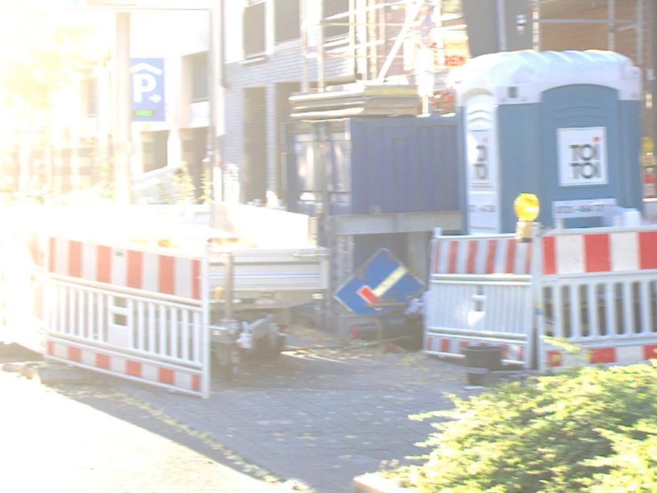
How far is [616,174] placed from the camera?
16039 millimetres

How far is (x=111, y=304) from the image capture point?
48.9 feet

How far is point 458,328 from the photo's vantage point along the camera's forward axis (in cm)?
1650

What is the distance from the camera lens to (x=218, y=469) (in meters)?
11.1

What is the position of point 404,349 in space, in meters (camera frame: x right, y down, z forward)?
(0.61, 0.83, 17.31)

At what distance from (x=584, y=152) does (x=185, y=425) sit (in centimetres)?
457

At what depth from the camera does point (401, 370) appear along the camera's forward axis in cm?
1599

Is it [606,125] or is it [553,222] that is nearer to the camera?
[553,222]

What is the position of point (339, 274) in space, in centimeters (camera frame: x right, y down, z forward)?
(8, 20, 1551)

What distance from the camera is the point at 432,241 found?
18210 mm

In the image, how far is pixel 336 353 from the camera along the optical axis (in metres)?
17.2

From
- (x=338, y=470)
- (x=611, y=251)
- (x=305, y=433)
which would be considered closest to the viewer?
(x=338, y=470)

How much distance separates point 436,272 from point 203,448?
6517 millimetres

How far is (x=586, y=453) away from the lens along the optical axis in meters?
8.46

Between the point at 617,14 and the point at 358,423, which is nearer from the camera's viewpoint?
the point at 358,423

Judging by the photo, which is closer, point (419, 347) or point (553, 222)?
point (553, 222)

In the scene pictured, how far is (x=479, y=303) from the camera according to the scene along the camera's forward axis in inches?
635

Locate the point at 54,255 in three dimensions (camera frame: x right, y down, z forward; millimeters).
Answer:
(-2201, 74, 17293)

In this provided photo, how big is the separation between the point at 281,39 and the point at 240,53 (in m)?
2.87

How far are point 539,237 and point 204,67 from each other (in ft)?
98.3

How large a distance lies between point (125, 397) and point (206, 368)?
674 mm

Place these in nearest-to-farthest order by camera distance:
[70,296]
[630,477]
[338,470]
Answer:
1. [630,477]
2. [338,470]
3. [70,296]

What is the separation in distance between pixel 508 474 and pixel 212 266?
5.42 meters
